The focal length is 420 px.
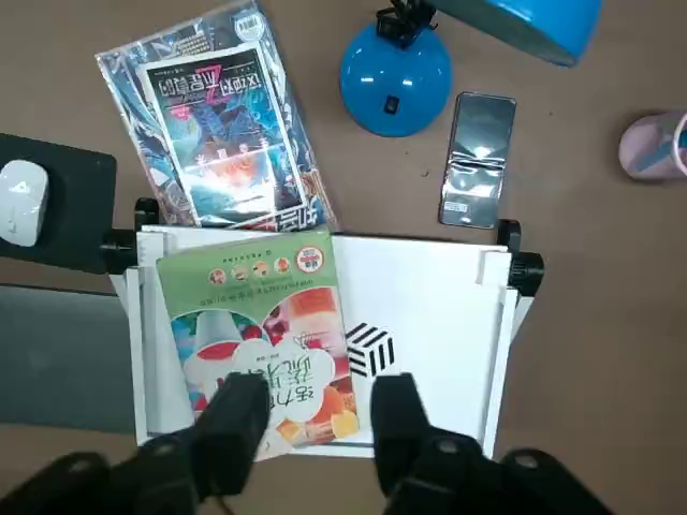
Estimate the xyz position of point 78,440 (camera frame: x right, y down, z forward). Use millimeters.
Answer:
(-401, 268, 615)

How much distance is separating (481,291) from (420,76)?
273 mm

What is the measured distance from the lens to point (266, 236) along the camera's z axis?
438mm

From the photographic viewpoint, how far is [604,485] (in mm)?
640

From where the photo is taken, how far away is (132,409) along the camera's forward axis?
59.9 centimetres

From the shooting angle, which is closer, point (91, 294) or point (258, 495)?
point (91, 294)

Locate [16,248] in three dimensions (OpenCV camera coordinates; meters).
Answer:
(-0.451, -0.018, 0.562)

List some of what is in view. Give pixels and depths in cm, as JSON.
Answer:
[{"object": "white stand", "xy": [429, 311], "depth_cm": 46.4}, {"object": "book", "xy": [263, 342], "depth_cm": 43.2}]

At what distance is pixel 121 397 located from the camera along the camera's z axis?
1.954ft

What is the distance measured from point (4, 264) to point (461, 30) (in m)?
0.682

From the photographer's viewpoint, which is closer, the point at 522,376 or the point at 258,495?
the point at 522,376

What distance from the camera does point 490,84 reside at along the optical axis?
1.719 feet

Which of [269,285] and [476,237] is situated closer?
[269,285]

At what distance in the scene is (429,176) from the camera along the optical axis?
54.7 centimetres

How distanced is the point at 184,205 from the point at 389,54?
0.323m

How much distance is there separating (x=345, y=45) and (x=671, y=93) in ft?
1.380

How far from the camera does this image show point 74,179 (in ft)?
1.783

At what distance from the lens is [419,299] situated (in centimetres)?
46.1
